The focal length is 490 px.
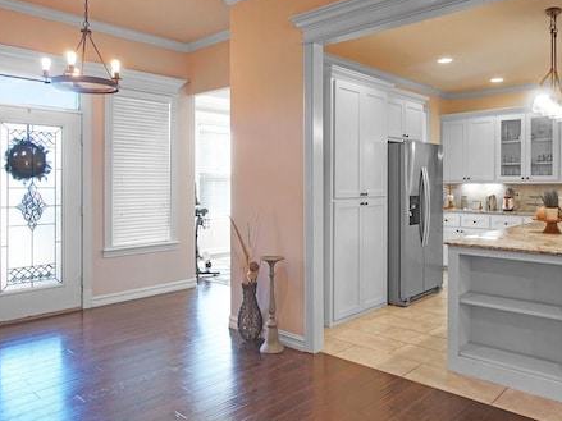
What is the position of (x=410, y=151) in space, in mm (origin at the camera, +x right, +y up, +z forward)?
(1427, 647, 5304)

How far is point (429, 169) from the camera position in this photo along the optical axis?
5670mm

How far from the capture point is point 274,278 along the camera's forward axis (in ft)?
13.5

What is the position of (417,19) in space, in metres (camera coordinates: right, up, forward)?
(0.91, 1.26, 3.21)

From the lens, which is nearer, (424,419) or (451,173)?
(424,419)

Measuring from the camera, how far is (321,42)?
3.85 meters

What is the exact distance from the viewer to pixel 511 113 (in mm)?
7022

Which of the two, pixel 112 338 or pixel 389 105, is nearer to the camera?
pixel 112 338

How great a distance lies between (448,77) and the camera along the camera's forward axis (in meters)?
6.74

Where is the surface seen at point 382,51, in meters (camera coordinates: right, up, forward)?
(1.15, 1.79, 5.54)

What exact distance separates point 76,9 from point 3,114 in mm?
1265

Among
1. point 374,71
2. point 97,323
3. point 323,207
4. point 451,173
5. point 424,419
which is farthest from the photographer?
point 451,173

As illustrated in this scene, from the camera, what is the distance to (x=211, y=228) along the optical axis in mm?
9034

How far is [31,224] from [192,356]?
8.02ft

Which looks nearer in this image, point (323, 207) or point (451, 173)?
point (323, 207)

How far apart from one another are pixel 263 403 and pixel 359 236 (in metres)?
2.31

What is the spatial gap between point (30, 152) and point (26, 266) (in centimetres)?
115

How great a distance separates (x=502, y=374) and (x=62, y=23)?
529 centimetres

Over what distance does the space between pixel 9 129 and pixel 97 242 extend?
143 centimetres

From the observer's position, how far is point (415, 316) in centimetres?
489

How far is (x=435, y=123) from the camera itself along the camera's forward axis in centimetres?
772

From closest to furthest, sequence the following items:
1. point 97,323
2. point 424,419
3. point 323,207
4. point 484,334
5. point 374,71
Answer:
point 424,419
point 484,334
point 323,207
point 97,323
point 374,71

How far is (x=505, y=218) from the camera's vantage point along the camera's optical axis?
6.86 metres
